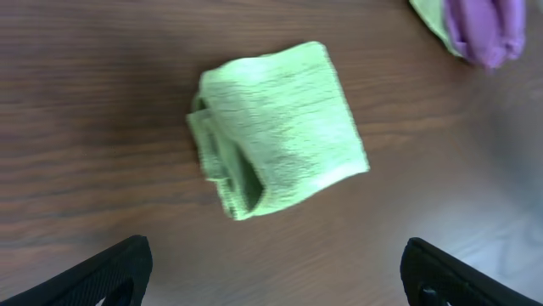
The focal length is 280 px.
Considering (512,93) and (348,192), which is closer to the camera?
(348,192)

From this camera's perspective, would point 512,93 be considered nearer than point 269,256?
No

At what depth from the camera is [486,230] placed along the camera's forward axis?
0.375 m

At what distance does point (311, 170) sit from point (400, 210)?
16.3 centimetres

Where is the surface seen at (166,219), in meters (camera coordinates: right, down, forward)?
(-0.083, 0.052, 0.214)

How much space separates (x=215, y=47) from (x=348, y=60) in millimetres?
167

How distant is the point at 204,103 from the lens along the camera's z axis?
0.233 m

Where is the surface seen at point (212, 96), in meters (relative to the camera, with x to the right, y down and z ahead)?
(-0.047, -0.044, 0.214)

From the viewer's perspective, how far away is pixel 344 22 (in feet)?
1.164

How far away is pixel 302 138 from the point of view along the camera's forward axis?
0.756ft

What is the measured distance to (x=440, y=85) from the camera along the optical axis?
411mm

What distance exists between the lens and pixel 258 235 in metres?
0.241

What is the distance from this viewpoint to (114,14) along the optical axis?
0.235m

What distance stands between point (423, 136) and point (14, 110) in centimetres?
42.0

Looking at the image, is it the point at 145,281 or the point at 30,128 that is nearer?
the point at 145,281

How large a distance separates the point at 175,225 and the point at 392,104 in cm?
29.5

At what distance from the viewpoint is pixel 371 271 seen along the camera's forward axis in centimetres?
28.1

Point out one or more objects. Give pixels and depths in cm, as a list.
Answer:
- cloth [280,140]: 22.5 cm
